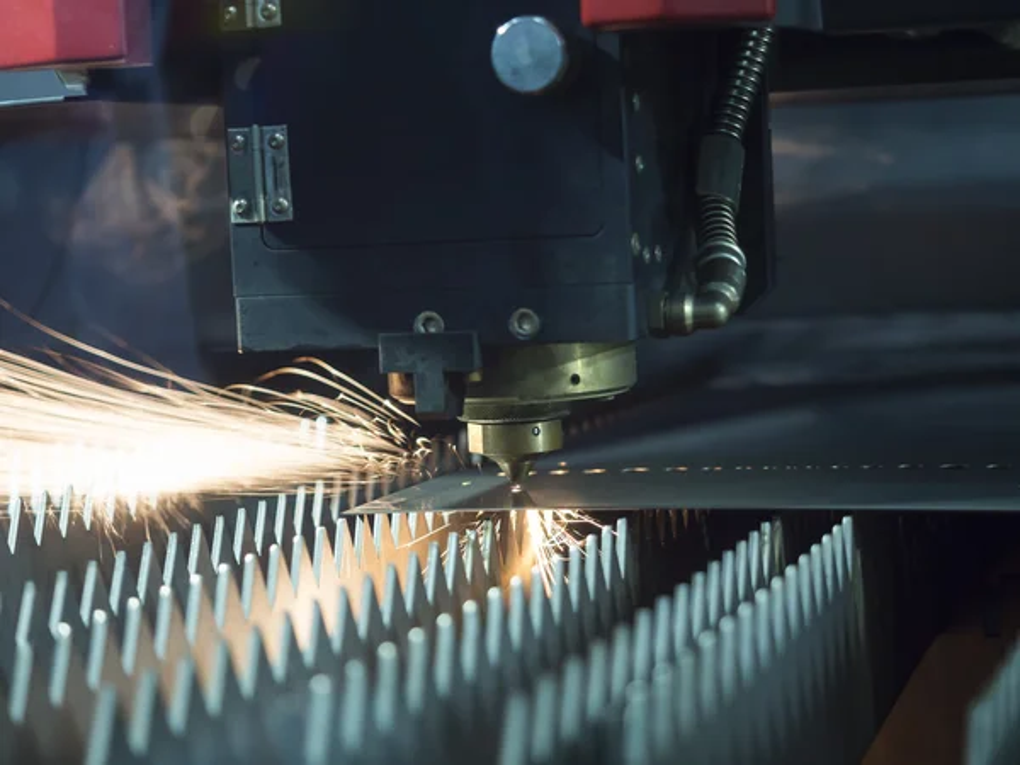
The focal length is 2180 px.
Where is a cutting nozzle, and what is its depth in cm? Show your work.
Location: (515, 444)
Endpoints: (468, 446), (561, 442)
Span in the image = sqrt((561 - 468)^2 + (446 - 442)^2) = 93 px
Real span: about 4.2 cm
Distance = focal length * real span / span in the image = 2180 * 4.2 / 93 = 98.5 cm
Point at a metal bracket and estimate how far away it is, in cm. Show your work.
Location: (432, 366)
Endpoints: (379, 340), (461, 386)
Span in the image = sqrt((461 - 379)^2 + (386 - 340)^2) = 94 px
Real span: about 3.9 cm
Distance = focal length * real span / span in the image = 2180 * 3.9 / 94 = 90.4 cm
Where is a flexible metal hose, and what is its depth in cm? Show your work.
Location: (719, 206)
Endpoints: (699, 328), (753, 29)
Span in the image = sqrt((753 - 699)^2 + (328 - 29)^2) = 304 px
Real span: about 12.9 cm
Distance = focal length * real span / span in the image = 2180 * 12.9 / 304 = 92.5 cm
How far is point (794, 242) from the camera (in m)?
1.187
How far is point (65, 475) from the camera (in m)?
1.171
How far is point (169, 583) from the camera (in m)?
0.998
